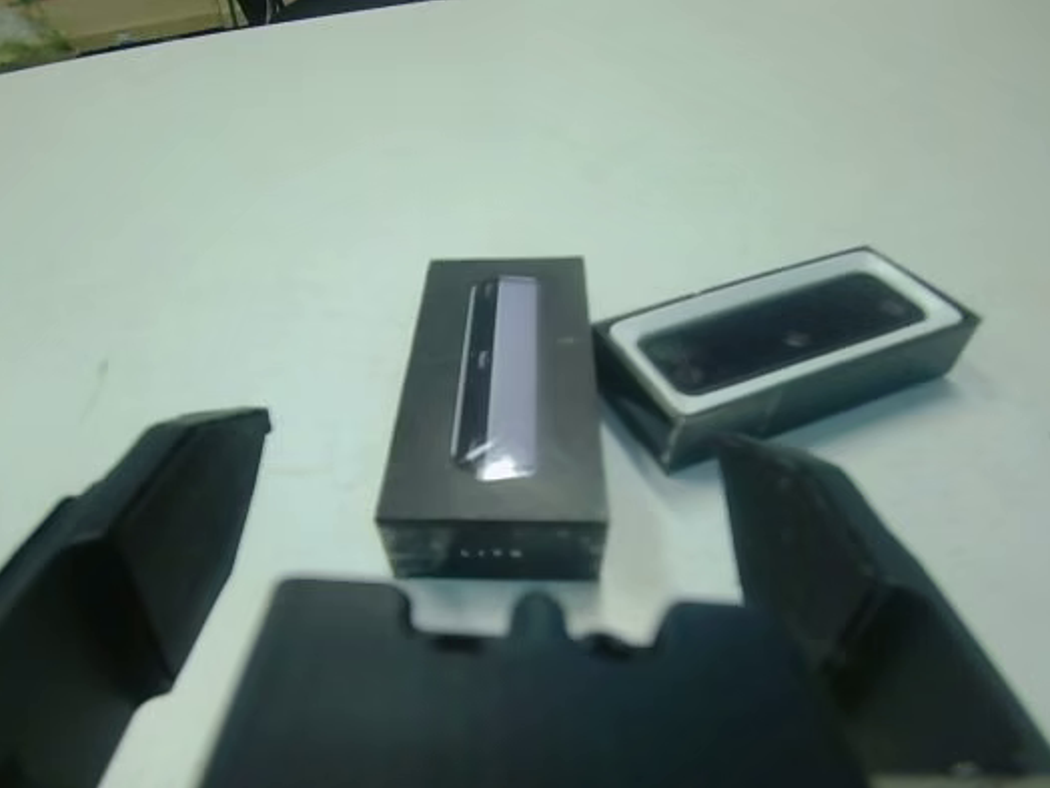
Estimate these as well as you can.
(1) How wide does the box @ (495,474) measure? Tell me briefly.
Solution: The real-world width of the box @ (495,474) is close to 2.0 inches.
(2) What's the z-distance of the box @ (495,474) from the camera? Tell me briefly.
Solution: The distance from the camera to the box @ (495,474) is 5.4 inches.
